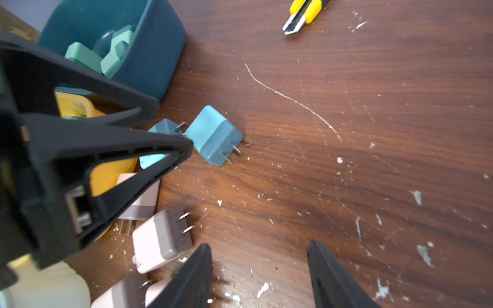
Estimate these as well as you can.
Relative to the jaws and in their own frame, the mint green plug at column 79, row 54 is twenty-eight centimetres left, ten centimetres up and twenty-five centimetres forward.
